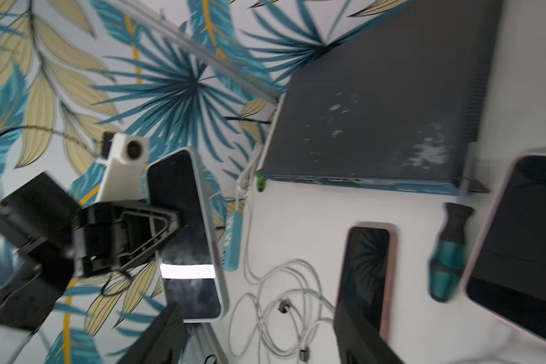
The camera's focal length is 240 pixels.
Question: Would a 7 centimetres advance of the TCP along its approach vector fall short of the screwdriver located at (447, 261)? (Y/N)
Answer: Y

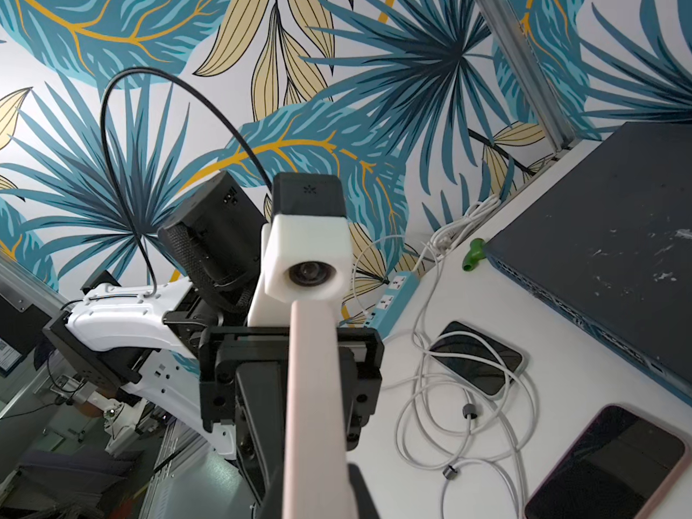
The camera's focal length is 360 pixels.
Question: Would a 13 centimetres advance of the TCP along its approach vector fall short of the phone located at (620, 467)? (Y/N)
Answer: Y

